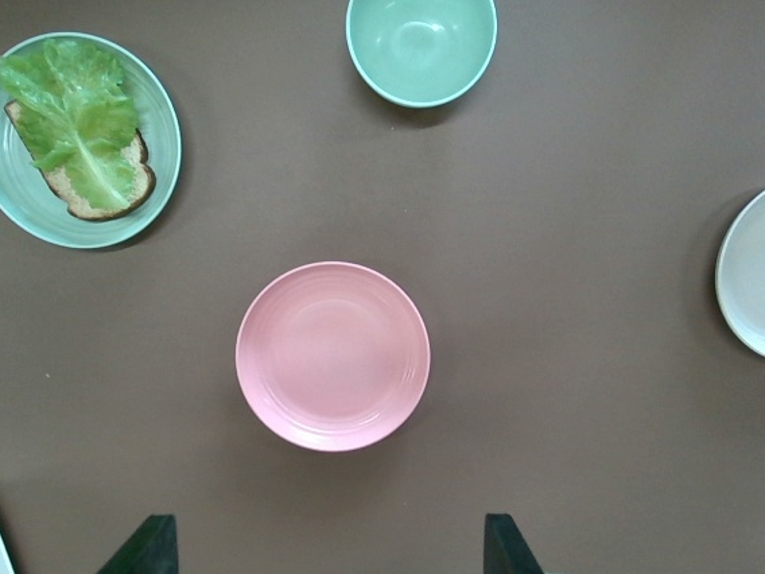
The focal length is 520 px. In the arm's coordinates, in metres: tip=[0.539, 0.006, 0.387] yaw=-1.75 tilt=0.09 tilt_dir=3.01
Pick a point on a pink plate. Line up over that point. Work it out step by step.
Pink plate: at (333, 357)
Going straight down, the gripper lands at: (353, 323)
Error right in the image ≈ -0.023 m
Error up in the image ≈ -0.036 m
Image right, in the arm's axes = (cos(yaw), sin(yaw)) = (cos(-1.75), sin(-1.75)) = (-0.178, -0.984)
Image up, in the arm's axes = (-sin(yaw), cos(yaw)) = (0.984, -0.178)
Move = error right · image right + error up · image up = -0.023 · (-0.178, -0.984) + (-0.036) · (0.984, -0.178) = (-0.031, 0.029) m
Target = tip + move = (0.539, 0.006) + (-0.031, 0.029) = (0.508, 0.035) m
Length of the move = √((-0.031)² + 0.029²) = 0.042 m
Already lined up (within 0.02 m)? 0.042 ≥ 0.02, so no
